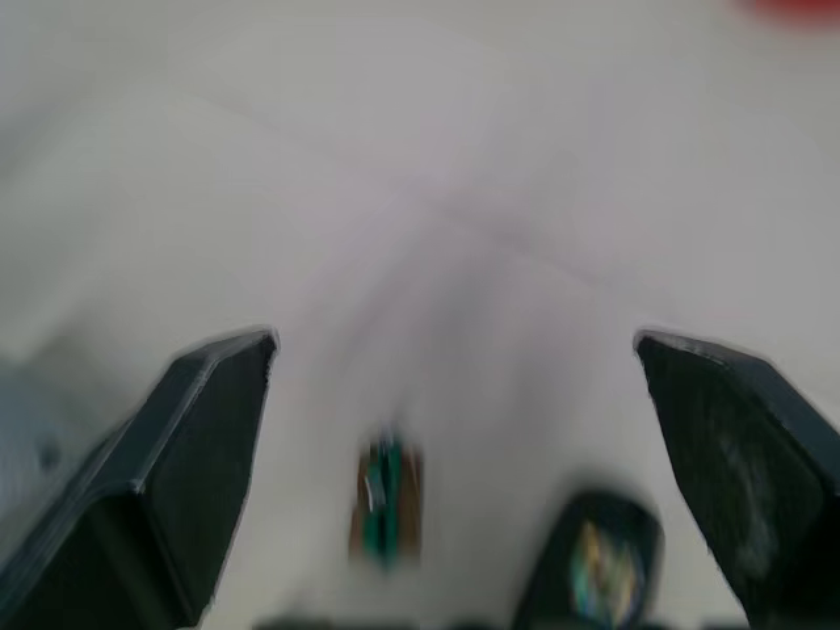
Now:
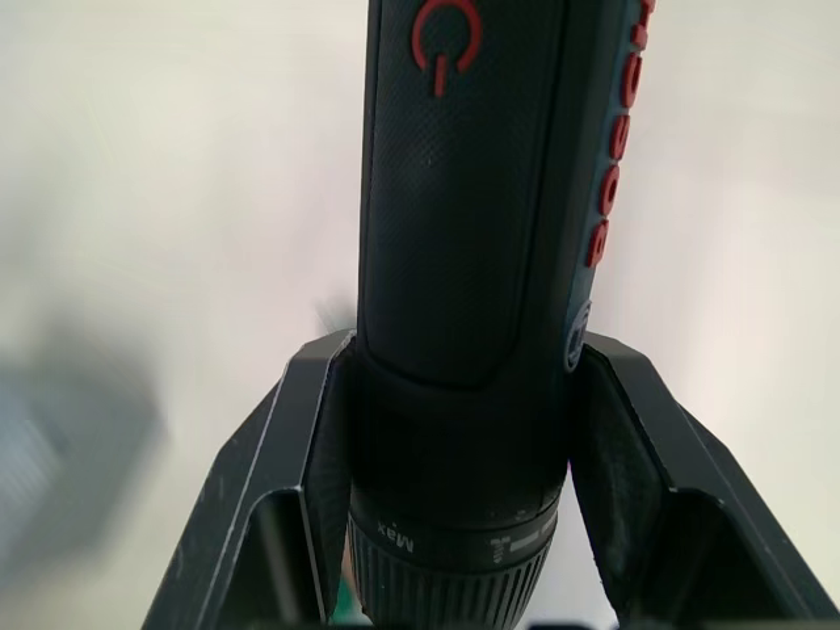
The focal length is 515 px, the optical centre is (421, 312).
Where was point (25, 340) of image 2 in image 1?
[15, 334]
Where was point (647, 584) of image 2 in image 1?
on the gripper
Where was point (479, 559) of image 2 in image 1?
moved
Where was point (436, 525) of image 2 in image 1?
moved
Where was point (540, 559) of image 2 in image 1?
out of view
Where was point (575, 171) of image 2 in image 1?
moved
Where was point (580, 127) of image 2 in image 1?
moved
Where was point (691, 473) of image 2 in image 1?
on the gripper
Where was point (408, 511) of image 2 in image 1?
moved
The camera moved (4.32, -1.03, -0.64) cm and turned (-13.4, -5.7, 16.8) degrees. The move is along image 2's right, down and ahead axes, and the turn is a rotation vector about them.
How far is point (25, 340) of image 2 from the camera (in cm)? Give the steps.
Same point in image 1: (15, 334)
Lens distortion: too large to triangulate
Depth ≈ 26.8 cm
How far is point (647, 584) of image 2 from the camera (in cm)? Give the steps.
Same point in image 1: it moves with the camera, so can't triangulate
Depth ≈ 6.3 cm
